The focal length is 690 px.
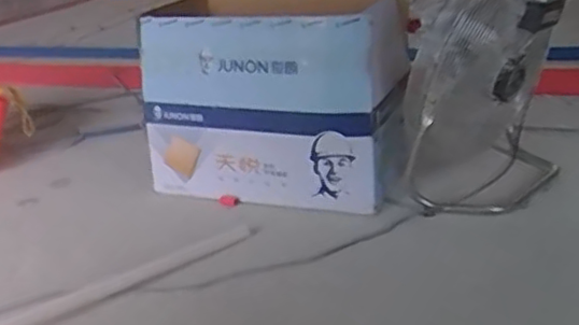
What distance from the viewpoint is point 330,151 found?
1.396 metres

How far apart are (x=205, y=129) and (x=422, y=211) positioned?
481 millimetres

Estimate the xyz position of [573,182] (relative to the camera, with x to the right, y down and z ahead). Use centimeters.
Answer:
(61.3, 4.2, 158.0)

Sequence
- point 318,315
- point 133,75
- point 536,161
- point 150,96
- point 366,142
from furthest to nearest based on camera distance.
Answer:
point 133,75 > point 536,161 > point 150,96 > point 366,142 > point 318,315

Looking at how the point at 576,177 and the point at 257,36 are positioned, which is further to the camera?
the point at 576,177

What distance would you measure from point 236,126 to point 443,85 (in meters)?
0.442

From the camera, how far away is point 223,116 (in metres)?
1.458

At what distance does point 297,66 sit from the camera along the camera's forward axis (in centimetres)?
137.5

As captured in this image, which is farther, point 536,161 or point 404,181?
point 536,161

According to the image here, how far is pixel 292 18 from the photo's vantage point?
4.490ft

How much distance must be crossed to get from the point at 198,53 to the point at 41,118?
34.65 inches

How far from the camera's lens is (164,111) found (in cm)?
149.7

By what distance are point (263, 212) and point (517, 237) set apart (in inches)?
19.82

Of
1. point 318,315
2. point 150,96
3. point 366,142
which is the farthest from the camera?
point 150,96

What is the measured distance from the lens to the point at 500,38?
1.429 metres

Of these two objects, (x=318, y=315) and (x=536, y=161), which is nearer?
(x=318, y=315)

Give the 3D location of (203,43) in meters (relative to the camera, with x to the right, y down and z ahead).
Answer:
(-0.181, -0.249, 1.431)

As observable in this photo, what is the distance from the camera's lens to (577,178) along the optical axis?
1637 millimetres

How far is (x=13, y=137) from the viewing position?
1.972 meters

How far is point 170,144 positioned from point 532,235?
764mm

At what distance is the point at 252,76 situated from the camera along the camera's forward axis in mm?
1412

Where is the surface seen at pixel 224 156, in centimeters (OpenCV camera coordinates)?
(-14.4, -1.3, 149.5)

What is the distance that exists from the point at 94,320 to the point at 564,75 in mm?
2023
